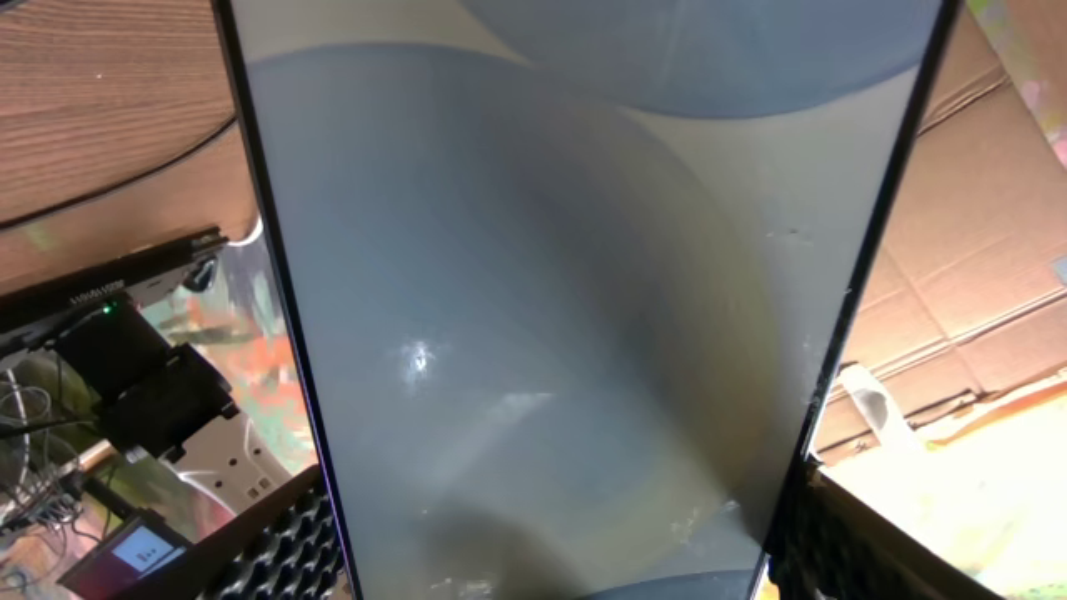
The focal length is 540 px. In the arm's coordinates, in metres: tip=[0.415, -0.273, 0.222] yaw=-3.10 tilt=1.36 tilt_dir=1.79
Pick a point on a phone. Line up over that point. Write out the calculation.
Phone: at (576, 182)
Going straight down, the gripper lands at: (529, 492)
Offset right in the image ≈ 0.039 m
Offset up in the image ≈ 0.020 m
Image right, in the arm's axes = (cos(yaw), sin(yaw)) = (cos(-3.10), sin(-3.10)) = (-0.999, -0.042)
Image up, in the arm's axes = (-sin(yaw), cos(yaw)) = (0.042, -0.999)
Move = offset right × image right + offset up × image up = 0.039 × (-0.999, -0.042) + 0.020 × (0.042, -0.999) = (-0.038, -0.022) m
New position = tip + move = (0.415, -0.273) + (-0.038, -0.022) = (0.377, -0.295) m
Distance to move = √((-0.038)² + (-0.022)²) = 0.044 m
Already lined up (within 0.02 m)? 0.044 ≥ 0.02, so no
